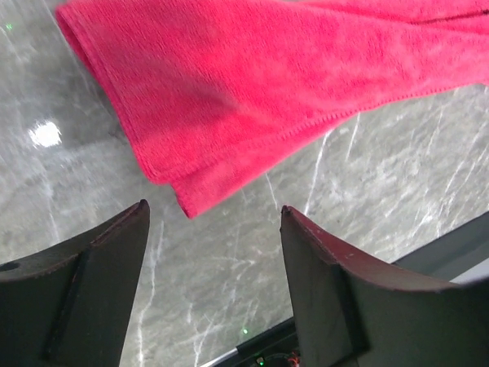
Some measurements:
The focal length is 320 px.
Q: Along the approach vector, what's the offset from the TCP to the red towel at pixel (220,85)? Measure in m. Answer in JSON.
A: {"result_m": 0.074}
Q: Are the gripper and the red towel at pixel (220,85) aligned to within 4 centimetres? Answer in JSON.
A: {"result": true}
